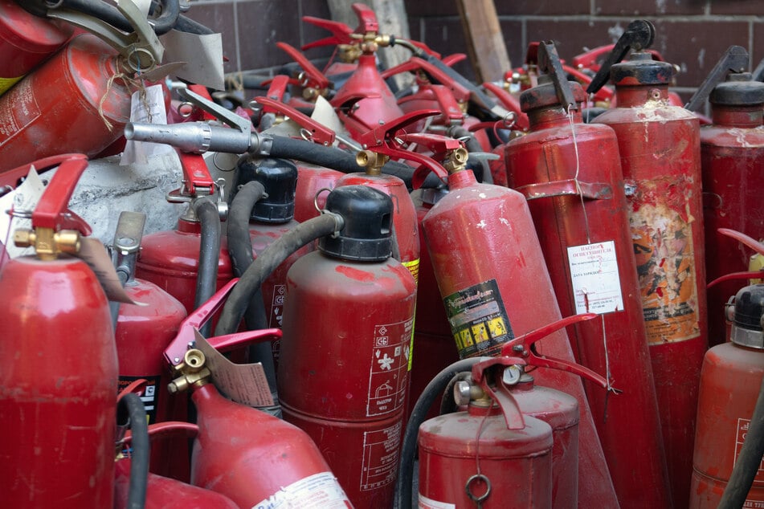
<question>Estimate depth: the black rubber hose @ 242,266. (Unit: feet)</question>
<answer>5.3</answer>
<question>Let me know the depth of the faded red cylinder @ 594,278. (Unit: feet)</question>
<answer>5.9</answer>
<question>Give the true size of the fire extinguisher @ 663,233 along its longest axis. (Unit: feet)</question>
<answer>2.1</answer>
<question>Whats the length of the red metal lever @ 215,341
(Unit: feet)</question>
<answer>0.4</answer>
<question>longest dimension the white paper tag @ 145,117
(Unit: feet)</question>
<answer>0.3</answer>
